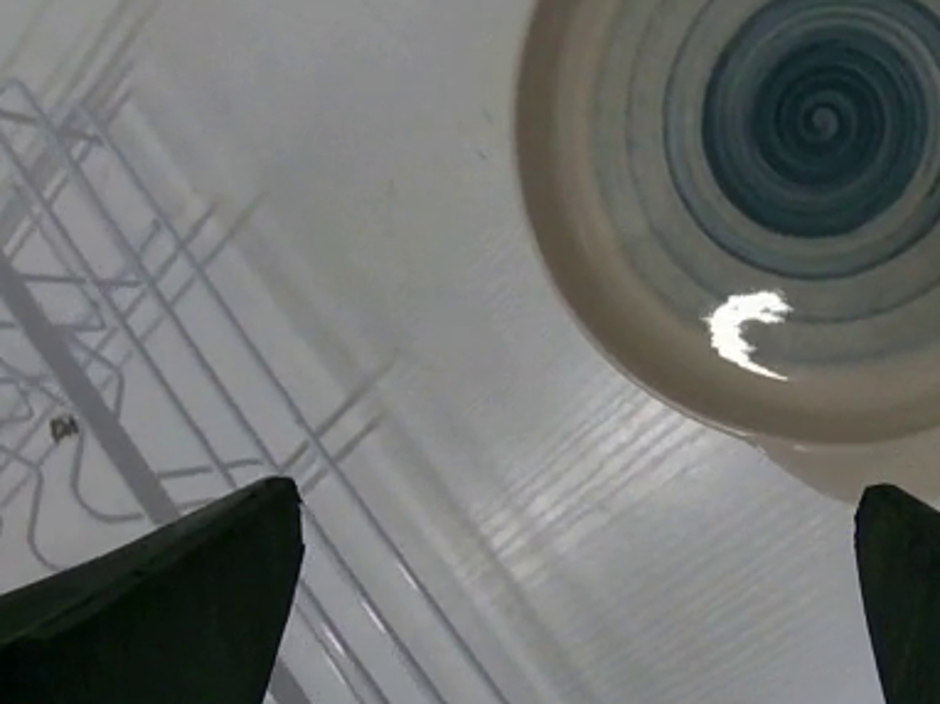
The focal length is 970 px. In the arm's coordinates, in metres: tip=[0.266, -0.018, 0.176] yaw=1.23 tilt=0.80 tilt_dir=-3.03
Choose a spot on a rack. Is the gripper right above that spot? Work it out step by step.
Rack: pixel (52, 363)
Going straight down, the gripper lands at: (820, 360)
Offset right in the picture ≈ -0.340 m
Offset up in the picture ≈ -0.021 m
Picture right, in the arm's axes = (cos(yaw), sin(yaw)) = (cos(1.23), sin(1.23)) = (0.334, 0.942)
Picture up, in the arm's axes = (-sin(yaw), cos(yaw)) = (-0.942, 0.334)
Move = offset right * picture right + offset up * picture up = -0.340 * (0.334, 0.942) + (-0.021) * (-0.942, 0.334) = (-0.094, -0.327) m
Target = tip + move = (0.266, -0.018) + (-0.094, -0.327) = (0.172, -0.345) m
Distance to move = sqrt((-0.094)^2 + (-0.327)^2) = 0.340 m
Lined up (within 0.02 m)? 0.340 >= 0.02, so no
